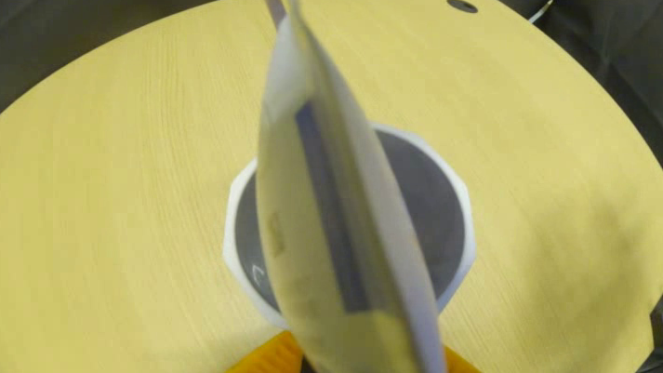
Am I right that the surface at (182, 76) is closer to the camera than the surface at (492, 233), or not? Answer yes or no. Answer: no
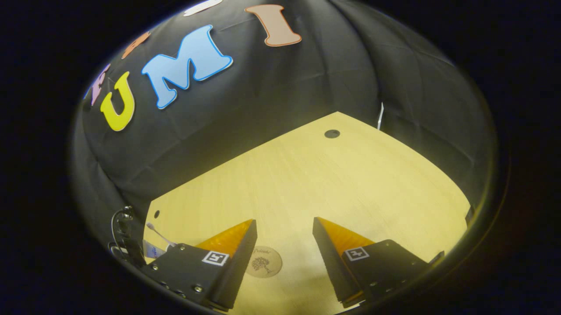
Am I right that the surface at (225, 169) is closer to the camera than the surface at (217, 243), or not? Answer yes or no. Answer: no
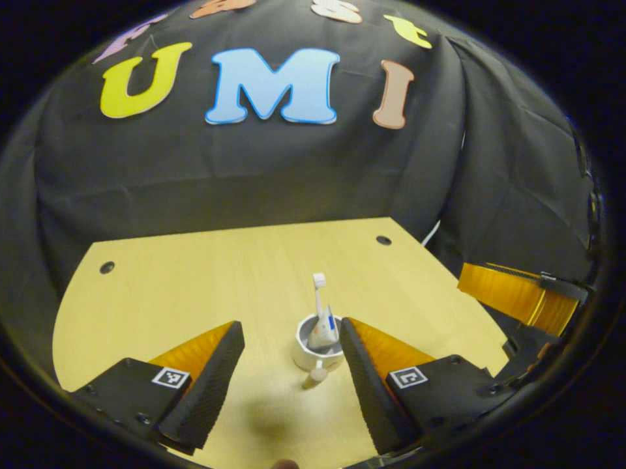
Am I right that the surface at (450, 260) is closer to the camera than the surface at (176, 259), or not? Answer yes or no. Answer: no
